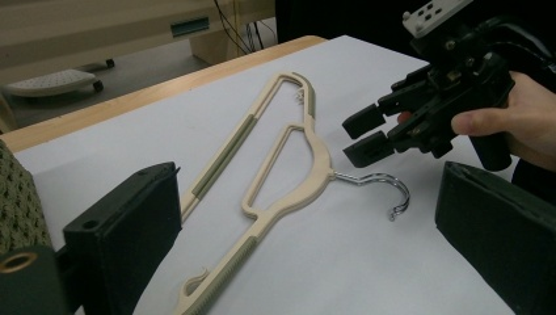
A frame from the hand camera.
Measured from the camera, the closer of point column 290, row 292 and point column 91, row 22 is point column 290, row 292.
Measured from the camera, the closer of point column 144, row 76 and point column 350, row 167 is point column 350, row 167.
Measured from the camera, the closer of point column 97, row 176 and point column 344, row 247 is point column 344, row 247.
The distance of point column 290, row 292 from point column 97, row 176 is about 9.4 in.
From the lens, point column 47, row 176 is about 12.0 in away.
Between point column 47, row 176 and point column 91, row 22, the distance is 45.3 in.
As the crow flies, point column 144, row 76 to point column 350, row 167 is 72.2 in.
